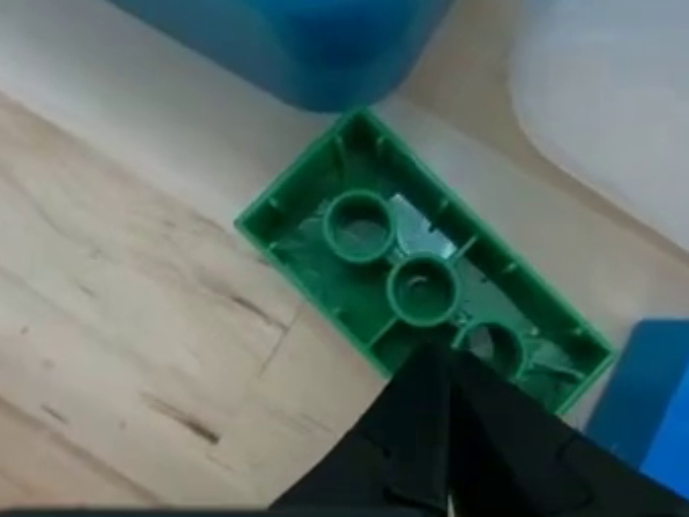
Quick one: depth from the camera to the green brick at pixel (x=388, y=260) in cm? 12.8 centimetres.
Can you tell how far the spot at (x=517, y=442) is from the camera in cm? 7.1 centimetres.
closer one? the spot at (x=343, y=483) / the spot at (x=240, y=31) The spot at (x=343, y=483).
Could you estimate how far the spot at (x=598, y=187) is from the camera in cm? 13.8 centimetres.
